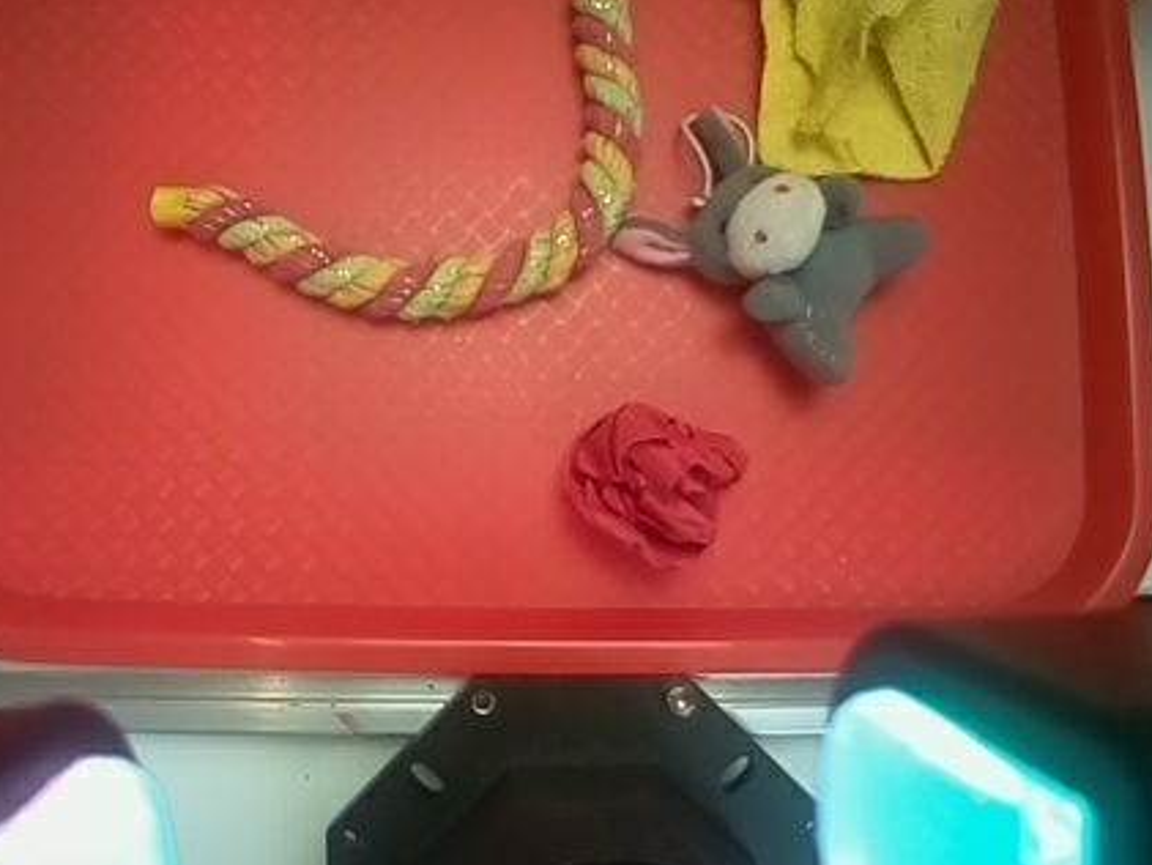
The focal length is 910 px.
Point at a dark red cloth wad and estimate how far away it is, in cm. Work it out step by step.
Pixel: (655, 477)
Opposite edges: (573, 452), (717, 513)
Apparent size = √((717 - 573)² + (513 - 452)²) = 156 px
True size ≈ 4.5 cm
Distance = focal length × true size / apparent size = 910 × 4.5 / 156 = 26.2 cm
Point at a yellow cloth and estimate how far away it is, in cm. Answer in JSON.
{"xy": [860, 23], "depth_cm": 25.7}
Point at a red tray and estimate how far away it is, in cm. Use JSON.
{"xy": [223, 513], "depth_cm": 28.6}
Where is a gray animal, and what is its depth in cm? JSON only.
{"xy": [797, 250], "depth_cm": 25.5}
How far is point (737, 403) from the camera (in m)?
0.288
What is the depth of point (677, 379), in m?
0.288
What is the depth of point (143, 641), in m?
0.276
